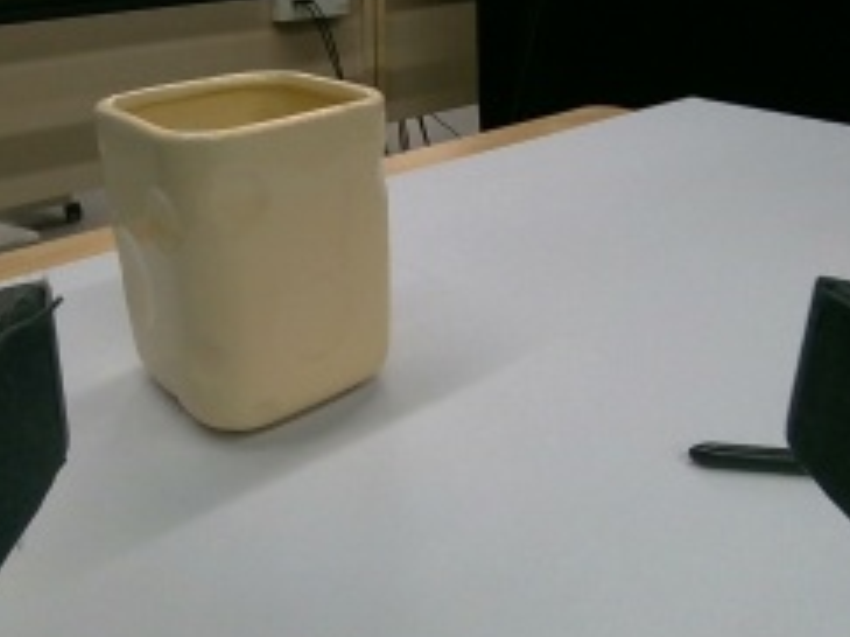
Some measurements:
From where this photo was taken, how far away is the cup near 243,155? 0.223 m
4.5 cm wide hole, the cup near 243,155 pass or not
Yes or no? no
